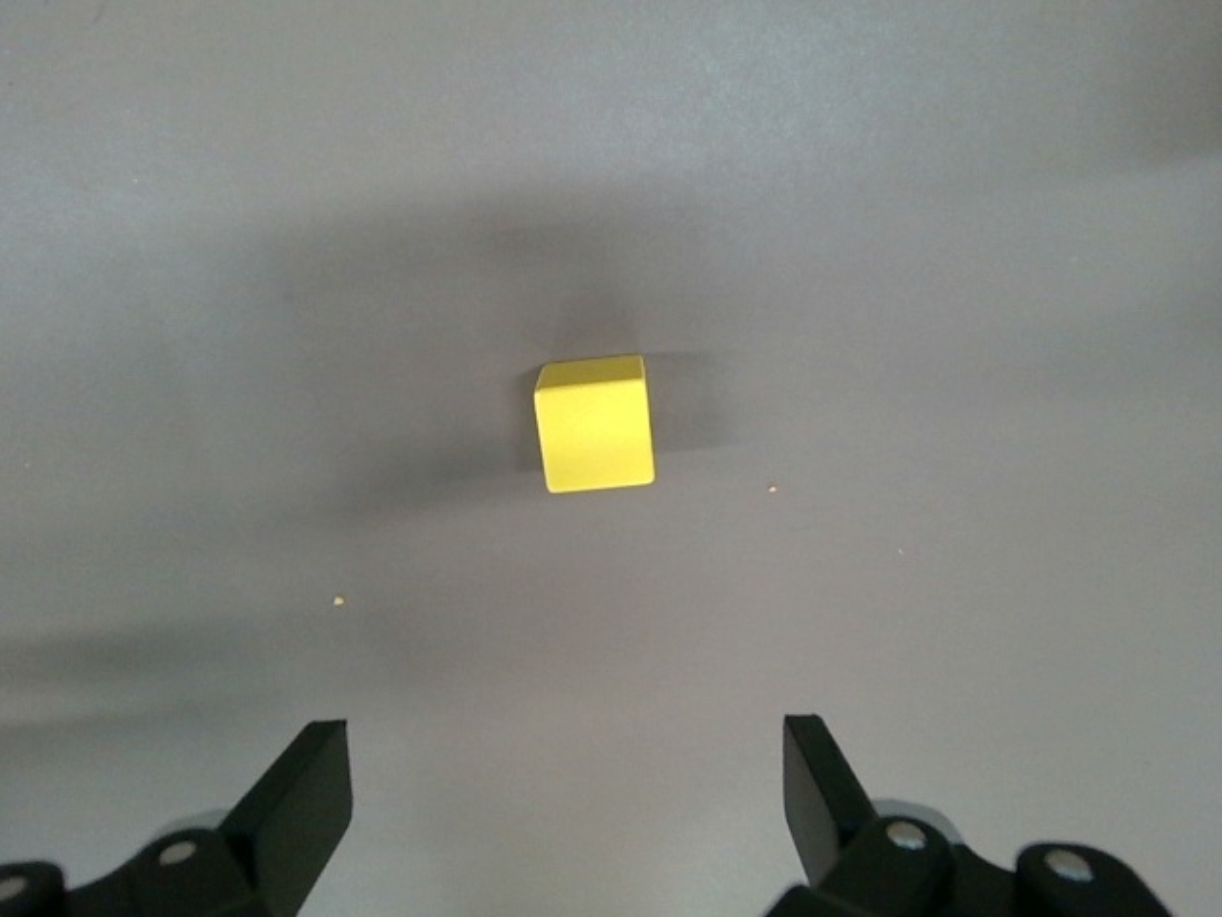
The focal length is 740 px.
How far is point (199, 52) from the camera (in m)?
0.31
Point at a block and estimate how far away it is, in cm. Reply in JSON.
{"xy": [594, 426], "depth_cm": 32.7}
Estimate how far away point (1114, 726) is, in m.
0.45
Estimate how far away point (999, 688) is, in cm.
44.1
